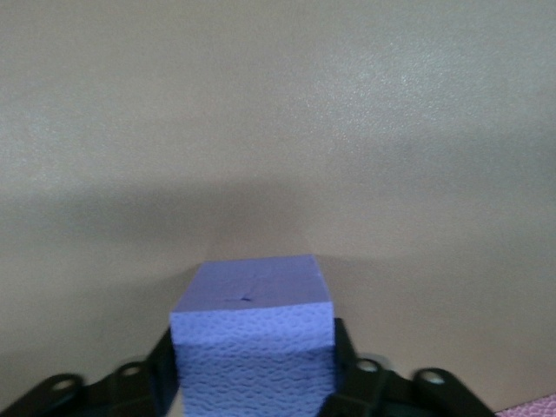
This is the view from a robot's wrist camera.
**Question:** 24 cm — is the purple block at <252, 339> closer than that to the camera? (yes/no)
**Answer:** Yes

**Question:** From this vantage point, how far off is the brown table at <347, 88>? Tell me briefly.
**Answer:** 16.6 cm.

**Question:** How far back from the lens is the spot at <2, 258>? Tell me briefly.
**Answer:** I'd estimate 17.5 cm.

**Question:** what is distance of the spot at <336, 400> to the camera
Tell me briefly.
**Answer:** Roughly 8.8 cm from the viewpoint.

